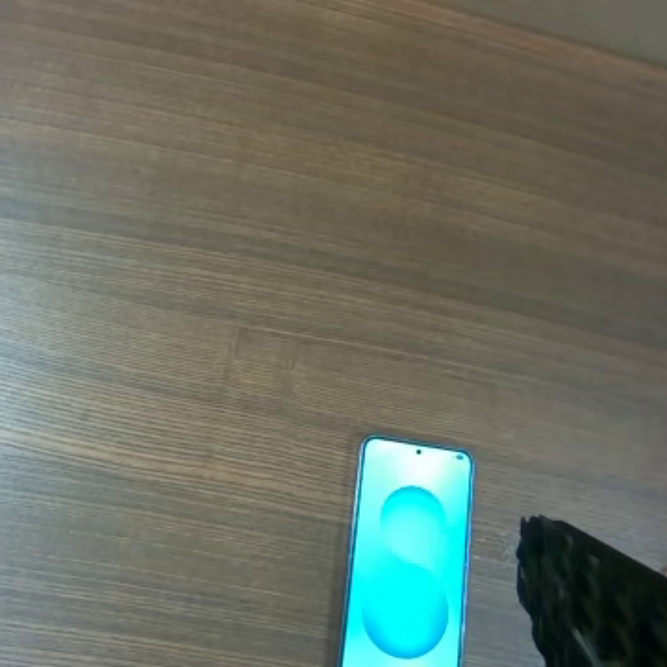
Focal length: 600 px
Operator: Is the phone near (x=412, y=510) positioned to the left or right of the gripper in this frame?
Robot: right
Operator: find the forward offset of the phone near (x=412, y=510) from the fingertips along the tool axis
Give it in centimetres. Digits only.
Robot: 20.3
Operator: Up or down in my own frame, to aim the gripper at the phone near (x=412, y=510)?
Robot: down
